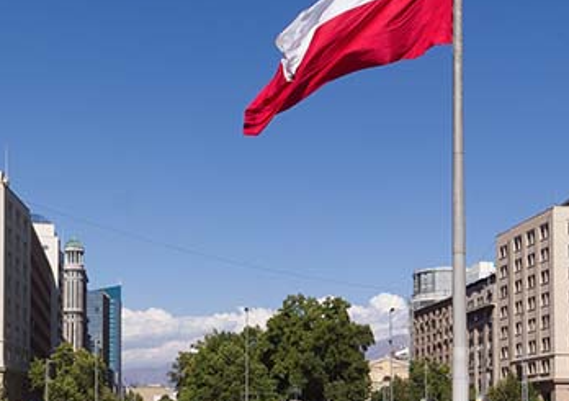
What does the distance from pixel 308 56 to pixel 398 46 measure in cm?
226

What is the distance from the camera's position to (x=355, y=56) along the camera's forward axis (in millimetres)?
33141

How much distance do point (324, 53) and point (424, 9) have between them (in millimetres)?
2874

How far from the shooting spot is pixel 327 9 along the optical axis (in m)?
33.5

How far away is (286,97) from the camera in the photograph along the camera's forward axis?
3285cm

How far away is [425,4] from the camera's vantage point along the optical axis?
33.9 meters

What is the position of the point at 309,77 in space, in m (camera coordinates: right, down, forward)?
(0.62, -2.98, 33.09)

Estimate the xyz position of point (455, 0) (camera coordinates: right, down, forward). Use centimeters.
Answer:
(430, -502, 3420)

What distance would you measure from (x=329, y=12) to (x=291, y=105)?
102 inches

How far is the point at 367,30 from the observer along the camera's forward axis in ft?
109

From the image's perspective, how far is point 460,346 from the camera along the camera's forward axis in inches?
1413

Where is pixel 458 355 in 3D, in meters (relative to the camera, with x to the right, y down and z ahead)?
(4.63, 4.12, 36.34)

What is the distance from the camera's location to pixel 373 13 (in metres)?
33.4

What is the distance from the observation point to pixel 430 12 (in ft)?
111

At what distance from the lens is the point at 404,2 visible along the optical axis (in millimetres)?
33732
